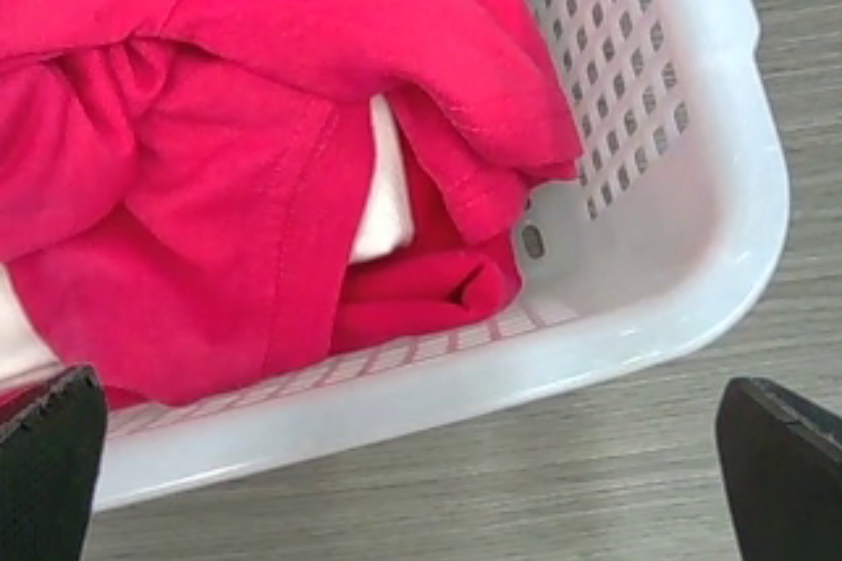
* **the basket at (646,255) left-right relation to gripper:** right
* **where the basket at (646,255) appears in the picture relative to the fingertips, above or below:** above
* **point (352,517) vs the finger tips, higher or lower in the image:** lower
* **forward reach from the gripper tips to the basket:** 3 inches
